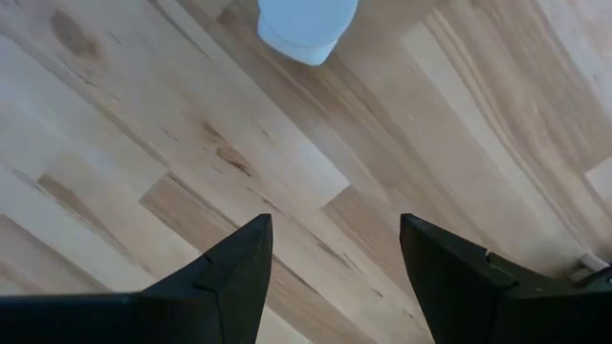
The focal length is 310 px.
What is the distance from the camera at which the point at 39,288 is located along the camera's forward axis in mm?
270

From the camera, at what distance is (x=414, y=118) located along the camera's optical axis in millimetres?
219

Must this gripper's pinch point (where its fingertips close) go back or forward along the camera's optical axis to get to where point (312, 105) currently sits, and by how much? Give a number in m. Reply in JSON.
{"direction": "forward", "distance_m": 0.107}

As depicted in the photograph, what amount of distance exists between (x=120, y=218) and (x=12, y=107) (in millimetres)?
105

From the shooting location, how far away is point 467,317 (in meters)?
0.069

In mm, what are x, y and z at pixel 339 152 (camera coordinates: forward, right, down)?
(227, 22, -17)

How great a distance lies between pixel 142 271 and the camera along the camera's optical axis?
0.866 ft

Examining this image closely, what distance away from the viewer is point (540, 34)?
0.199 meters

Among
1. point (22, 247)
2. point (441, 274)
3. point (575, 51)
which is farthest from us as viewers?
point (22, 247)

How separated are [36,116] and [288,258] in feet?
0.699

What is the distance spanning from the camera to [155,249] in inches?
10.10

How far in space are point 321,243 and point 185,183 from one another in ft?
0.382

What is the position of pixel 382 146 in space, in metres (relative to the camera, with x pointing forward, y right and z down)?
(0.226, 0.053, -0.021)

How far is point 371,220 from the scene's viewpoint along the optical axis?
0.246m

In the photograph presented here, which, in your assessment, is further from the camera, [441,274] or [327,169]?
[327,169]

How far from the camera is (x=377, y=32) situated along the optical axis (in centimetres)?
20.0

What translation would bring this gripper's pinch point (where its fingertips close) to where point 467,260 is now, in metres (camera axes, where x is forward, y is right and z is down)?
(-0.039, 0.025, 0.001)

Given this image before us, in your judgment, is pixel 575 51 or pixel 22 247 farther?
pixel 22 247

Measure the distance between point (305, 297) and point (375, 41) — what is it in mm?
213

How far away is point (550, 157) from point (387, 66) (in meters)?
0.141

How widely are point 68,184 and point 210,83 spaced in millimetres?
140

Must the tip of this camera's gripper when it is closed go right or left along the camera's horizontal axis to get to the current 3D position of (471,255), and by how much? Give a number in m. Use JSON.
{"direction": "right", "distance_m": 0.028}

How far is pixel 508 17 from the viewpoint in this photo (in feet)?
0.643

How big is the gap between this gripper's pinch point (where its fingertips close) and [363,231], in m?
0.147

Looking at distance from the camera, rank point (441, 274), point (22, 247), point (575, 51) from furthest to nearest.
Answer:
point (22, 247) > point (575, 51) > point (441, 274)

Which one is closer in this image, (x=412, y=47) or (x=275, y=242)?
(x=412, y=47)

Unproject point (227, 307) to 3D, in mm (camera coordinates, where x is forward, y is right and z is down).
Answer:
(63, -17, 27)
